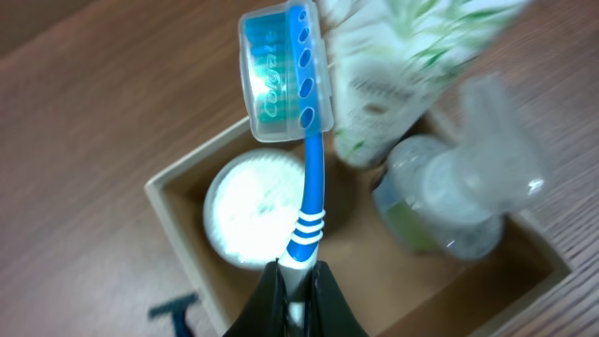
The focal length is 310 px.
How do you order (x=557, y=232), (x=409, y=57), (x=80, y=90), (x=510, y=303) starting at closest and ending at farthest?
(x=409, y=57) < (x=510, y=303) < (x=557, y=232) < (x=80, y=90)

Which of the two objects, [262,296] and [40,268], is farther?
[40,268]

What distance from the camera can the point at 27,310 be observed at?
0.295 metres

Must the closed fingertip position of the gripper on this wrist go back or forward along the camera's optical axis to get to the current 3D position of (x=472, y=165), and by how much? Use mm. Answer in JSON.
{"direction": "forward", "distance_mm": 46}

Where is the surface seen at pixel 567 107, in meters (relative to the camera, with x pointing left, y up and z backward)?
(-0.257, 0.060, -0.289)

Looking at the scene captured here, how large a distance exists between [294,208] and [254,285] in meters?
0.103

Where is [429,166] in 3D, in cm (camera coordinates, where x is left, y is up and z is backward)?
(-7.1, 0.2, -16.7)

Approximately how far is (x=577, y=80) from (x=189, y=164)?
0.368 meters

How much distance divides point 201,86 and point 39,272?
0.826 ft

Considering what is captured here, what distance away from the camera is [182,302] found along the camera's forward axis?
0.921 feet

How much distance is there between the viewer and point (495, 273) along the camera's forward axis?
22.3cm

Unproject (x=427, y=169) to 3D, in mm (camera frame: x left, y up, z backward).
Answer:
(-70, 0, -167)

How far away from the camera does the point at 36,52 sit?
0.373 metres

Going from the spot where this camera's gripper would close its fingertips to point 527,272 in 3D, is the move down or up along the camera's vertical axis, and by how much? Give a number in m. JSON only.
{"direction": "down", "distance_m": 0.031}

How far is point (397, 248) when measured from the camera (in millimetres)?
272

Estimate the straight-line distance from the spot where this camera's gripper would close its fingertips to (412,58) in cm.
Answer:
10.3

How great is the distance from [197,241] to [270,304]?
0.539 ft

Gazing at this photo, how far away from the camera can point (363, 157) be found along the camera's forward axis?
0.236m

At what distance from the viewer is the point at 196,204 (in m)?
0.256

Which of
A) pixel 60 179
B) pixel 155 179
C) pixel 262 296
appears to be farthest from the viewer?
pixel 60 179

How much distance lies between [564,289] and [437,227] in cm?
17.6

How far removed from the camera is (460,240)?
17.1cm

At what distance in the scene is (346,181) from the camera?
29.2 centimetres

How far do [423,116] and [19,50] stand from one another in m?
0.481

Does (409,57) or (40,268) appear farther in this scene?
(40,268)

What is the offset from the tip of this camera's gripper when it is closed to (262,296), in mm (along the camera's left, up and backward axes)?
(8, 4, 26)

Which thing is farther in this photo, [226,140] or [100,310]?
[100,310]
